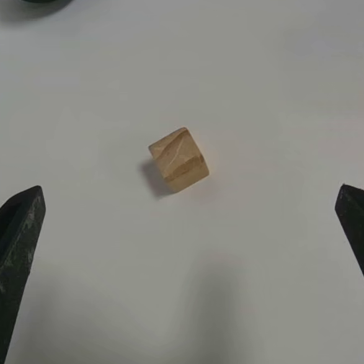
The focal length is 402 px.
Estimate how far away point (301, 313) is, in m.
0.216
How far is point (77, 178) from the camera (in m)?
0.266
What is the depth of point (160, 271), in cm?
24.0
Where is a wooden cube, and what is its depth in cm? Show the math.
Location: (178, 160)
Opposite edges: (164, 137), (191, 185)
Apparent span = √((191 - 164)² + (185 - 137)²) = 55 px
Physical span ≈ 3.3 cm
Distance from the camera = focal length · physical span / apparent span = 402 · 3.3 / 55 = 24.1 cm
